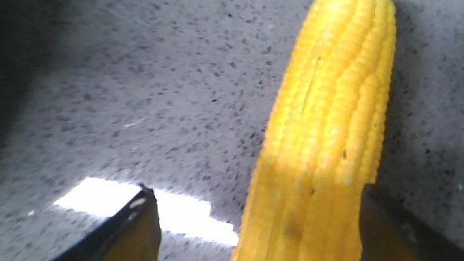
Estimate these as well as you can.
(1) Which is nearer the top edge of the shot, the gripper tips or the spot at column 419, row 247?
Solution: the gripper tips
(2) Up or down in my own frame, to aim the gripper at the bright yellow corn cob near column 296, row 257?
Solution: down
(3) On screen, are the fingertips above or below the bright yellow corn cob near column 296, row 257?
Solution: above
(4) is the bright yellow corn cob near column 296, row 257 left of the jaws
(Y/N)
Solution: N
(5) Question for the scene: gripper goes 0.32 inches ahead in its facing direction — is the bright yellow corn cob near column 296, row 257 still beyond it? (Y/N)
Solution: Y
